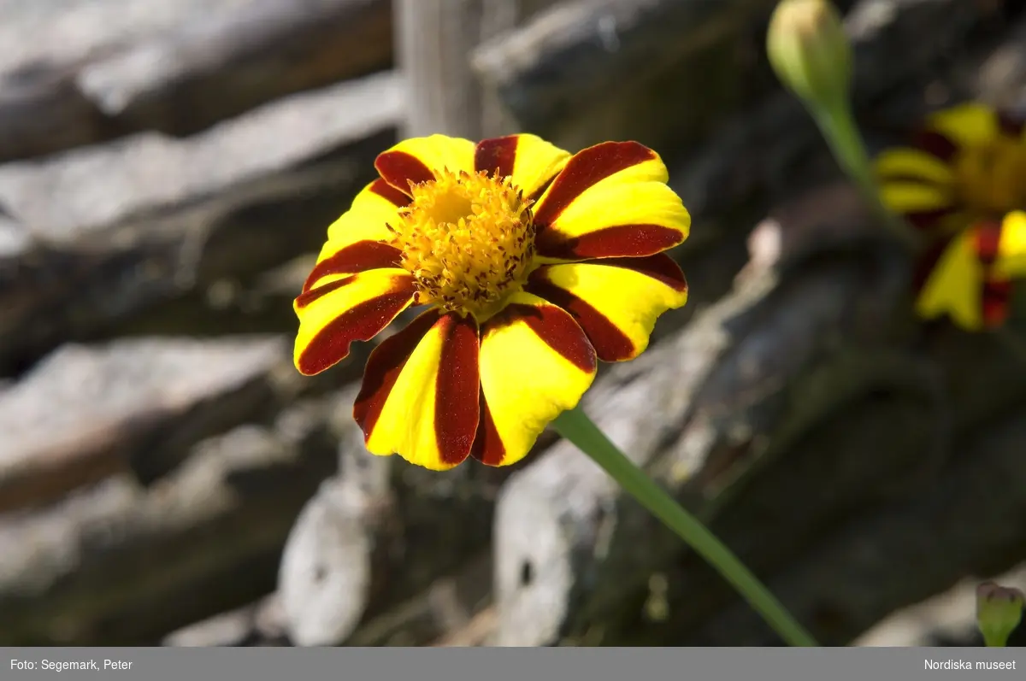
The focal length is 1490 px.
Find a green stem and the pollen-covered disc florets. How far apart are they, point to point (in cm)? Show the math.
Green stem: at (681, 522), depth ≈ 17.0 cm
Pollen-covered disc florets: at (466, 241), depth ≈ 16.1 cm
Offset in the image plane ≈ 4.0 cm
Depth offset = 17.0 - 16.1 = 0.9 cm
Total distance = √(offset in the image plane² + depth offset²) = √(4.0² + 0.9²) = 4.1 cm
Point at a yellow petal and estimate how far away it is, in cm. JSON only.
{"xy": [528, 374], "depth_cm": 15.4}
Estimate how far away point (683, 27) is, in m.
0.234
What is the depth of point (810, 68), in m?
0.215
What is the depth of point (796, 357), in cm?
23.6
